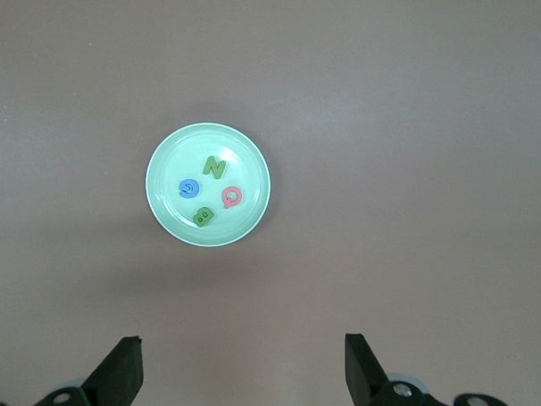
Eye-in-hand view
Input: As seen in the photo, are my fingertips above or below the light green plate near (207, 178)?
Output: Below.
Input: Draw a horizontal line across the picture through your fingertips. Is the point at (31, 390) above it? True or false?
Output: False.
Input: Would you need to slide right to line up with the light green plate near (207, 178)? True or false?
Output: False.
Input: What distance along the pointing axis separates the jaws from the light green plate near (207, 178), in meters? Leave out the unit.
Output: 0.419
